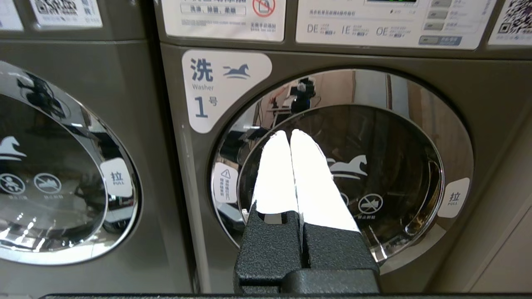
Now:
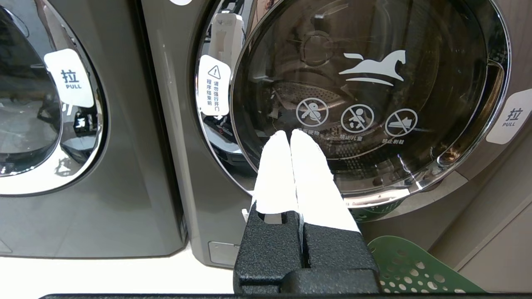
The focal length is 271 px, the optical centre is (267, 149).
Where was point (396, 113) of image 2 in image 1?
[365, 197]
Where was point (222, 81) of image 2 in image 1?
[231, 179]
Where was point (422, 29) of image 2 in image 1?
[375, 143]
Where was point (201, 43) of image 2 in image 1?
[216, 154]
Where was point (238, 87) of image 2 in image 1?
[243, 182]
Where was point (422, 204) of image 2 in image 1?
[399, 264]
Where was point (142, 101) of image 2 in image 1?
[169, 187]
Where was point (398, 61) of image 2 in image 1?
[361, 162]
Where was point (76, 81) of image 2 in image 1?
[120, 179]
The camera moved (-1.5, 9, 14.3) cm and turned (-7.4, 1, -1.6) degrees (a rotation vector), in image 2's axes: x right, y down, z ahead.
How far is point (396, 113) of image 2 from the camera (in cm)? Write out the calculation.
Same point in image 1: (365, 197)
Lens distortion: small
With the camera's turn undone = (365, 197) rotated by (7.4, -1, 1.6) degrees = (357, 164)
Shift in y = 164 - 113 = 51 px
Pixels from centre = 164 - 149 = 15 px
Depth = (focal length * move down - pixels from centre * move ahead) / shift = (271 * 9 - 15 * 14.3) / 51 = (2439 - 214.5) / 51 = 2224.5 / 51 = 43.6 cm
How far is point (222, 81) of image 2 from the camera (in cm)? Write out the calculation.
Same point in image 1: (231, 179)
Lens distortion: small
With the camera's turn undone = (231, 179) rotated by (7.4, -1, 1.6) degrees = (226, 143)
Shift in y = 143 - 81 = 62 px
Pixels from centre = 143 - 149 = -6 px
Depth = (focal length * move down - pixels from centre * move ahead) / shift = (271 * 9 - (-6) * 14.3) / 62 = (2439 - (-85.8)) / 62 = 2524.8 / 62 = 40.7 cm
